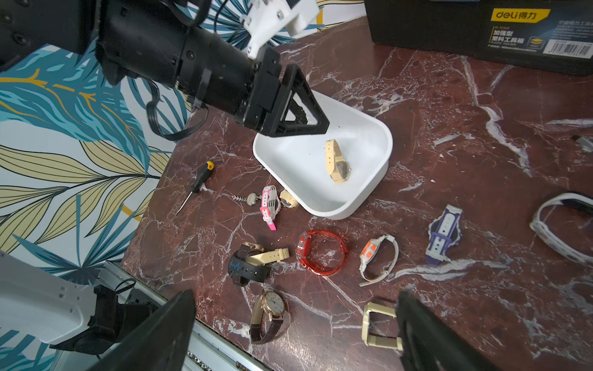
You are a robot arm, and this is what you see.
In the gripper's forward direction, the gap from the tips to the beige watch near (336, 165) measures 25.5 cm.
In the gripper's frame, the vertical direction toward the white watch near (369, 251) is down.
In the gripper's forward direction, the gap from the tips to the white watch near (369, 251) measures 14.8 cm.
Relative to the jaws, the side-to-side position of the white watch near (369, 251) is 10.3 cm right.
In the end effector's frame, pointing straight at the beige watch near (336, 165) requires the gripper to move down.
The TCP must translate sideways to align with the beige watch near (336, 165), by 7.2 cm right.
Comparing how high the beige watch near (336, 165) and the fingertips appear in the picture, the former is higher.
